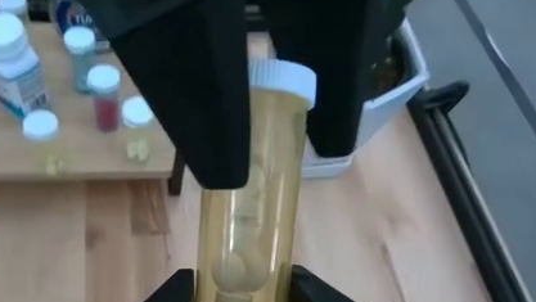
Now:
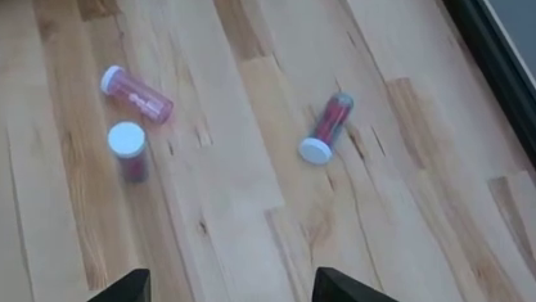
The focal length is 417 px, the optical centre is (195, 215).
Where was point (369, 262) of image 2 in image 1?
out of view
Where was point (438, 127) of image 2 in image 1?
out of view
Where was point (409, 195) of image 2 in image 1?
out of view
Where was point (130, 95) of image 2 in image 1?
out of view
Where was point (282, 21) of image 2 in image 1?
[328, 268]
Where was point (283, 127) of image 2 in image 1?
out of view
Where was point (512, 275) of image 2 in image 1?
out of view
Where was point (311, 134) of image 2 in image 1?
out of view
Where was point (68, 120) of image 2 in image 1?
out of view
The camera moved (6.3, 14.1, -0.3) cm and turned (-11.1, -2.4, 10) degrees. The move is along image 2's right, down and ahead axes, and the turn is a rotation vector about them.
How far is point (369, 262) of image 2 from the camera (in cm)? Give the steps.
Match in image 1: out of view, so can't triangulate
Depth by eye ≈ 34.0 cm
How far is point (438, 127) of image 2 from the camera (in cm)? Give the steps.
Match in image 1: out of view, so can't triangulate
Depth by eye ≈ 37.7 cm
